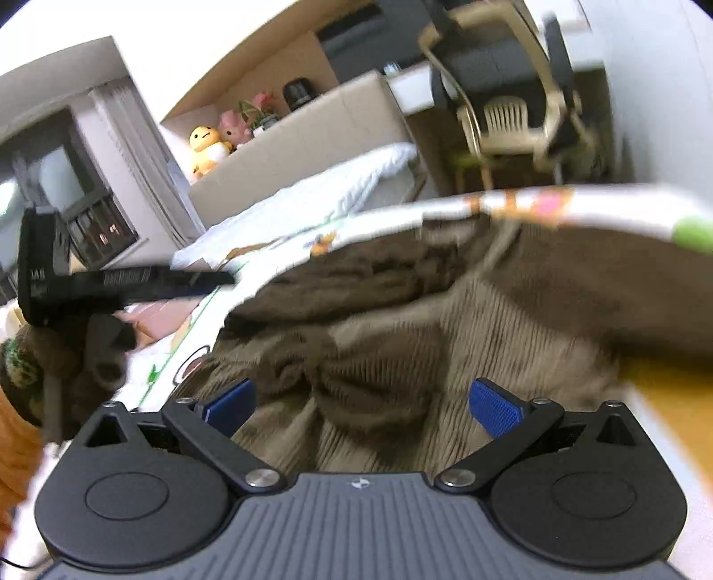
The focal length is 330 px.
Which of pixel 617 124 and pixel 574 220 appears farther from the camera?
pixel 617 124

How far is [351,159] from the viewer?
126.0cm

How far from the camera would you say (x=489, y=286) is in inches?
6.62

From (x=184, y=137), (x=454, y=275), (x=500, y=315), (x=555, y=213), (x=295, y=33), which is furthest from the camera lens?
(x=184, y=137)

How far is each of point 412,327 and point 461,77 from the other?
1.181 meters

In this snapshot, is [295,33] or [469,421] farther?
[295,33]

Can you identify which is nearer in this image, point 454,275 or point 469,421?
point 469,421

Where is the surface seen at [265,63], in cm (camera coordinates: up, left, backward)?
(144.1, 57.1, -154.9)

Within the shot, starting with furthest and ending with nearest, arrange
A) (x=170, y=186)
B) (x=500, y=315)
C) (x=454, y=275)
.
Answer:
(x=170, y=186) → (x=454, y=275) → (x=500, y=315)

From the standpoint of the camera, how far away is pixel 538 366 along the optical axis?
12.9 cm

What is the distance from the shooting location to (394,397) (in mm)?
148

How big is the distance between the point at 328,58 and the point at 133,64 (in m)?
1.291

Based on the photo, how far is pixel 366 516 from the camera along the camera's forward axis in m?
0.042

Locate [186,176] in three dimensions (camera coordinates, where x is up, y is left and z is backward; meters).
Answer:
(0.806, 1.097, -1.781)

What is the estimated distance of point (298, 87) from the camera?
5.098ft

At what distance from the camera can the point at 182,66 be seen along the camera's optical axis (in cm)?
128.1

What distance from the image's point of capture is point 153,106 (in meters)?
1.500

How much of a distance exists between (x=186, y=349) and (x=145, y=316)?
192mm

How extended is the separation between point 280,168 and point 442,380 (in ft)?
4.974

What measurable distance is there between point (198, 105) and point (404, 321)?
231.6cm

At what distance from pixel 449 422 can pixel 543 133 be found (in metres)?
0.956

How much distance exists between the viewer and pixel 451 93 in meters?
1.002

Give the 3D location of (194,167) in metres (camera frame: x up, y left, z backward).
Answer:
(0.861, 1.041, -1.773)
